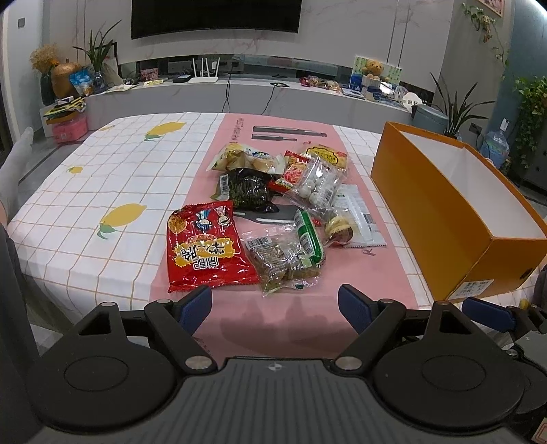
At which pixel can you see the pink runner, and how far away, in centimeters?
[291,328], 22.8 centimeters

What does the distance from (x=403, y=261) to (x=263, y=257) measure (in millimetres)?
181

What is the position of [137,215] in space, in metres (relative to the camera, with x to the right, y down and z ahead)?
(-0.191, -0.021, 0.320)

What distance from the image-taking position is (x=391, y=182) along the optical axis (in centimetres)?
37.3

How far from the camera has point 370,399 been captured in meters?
0.047

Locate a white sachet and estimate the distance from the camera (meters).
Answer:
(359, 215), 0.340 meters

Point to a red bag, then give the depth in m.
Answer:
(205, 249), 0.256 m

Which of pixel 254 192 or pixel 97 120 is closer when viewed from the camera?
pixel 254 192

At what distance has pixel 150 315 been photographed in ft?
0.271

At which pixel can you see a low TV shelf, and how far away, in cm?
(239, 89), 141.5 cm

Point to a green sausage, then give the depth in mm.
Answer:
(309, 236), 289 mm

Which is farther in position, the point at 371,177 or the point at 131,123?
the point at 131,123

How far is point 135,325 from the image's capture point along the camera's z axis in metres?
0.084

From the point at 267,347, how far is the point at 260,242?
112 millimetres

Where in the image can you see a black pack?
(248, 188)

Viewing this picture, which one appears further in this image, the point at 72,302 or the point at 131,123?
the point at 131,123

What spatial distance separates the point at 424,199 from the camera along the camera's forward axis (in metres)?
0.288

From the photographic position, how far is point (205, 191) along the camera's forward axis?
369mm

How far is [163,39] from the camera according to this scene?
1.322m

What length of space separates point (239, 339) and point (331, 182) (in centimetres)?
24.4

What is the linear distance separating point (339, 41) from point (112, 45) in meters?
1.707

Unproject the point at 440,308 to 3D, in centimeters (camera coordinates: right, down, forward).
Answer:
(6.4, 3.1, 8.1)

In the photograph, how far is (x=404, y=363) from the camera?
5.5 centimetres
